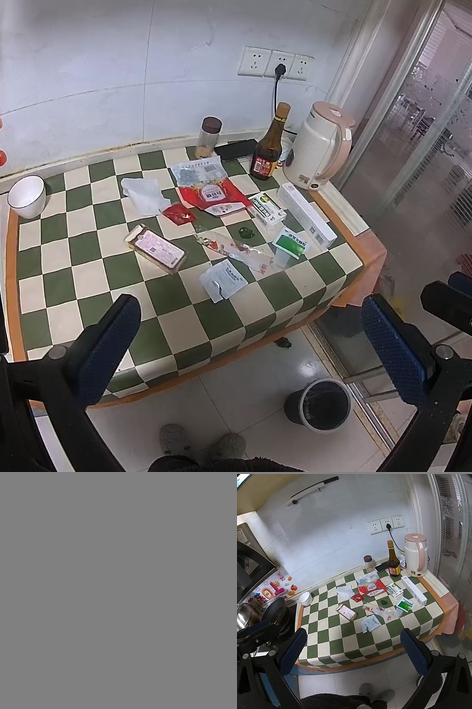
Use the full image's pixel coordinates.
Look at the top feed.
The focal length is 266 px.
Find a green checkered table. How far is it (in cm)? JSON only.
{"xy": [84, 270], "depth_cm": 44.1}
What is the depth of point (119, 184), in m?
0.59
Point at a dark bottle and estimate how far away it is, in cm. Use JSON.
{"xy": [270, 149], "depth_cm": 68.9}
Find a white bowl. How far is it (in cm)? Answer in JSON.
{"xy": [27, 197], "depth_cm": 45.8}
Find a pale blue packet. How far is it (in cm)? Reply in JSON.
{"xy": [225, 280], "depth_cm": 52.9}
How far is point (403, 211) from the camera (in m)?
0.77
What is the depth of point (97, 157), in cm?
59.5
